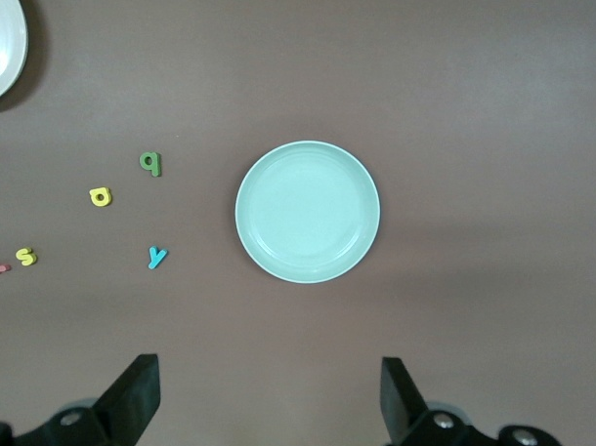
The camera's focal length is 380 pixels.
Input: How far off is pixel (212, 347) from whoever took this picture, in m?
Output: It's about 0.585 m away.
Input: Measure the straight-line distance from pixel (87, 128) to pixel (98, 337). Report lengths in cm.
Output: roughly 31.3 cm
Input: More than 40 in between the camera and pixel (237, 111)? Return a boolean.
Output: False
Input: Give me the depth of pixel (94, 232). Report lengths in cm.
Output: The depth is 54.3 cm.
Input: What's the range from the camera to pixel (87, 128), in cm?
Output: Depth: 51.4 cm.
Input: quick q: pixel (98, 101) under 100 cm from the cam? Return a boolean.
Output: True
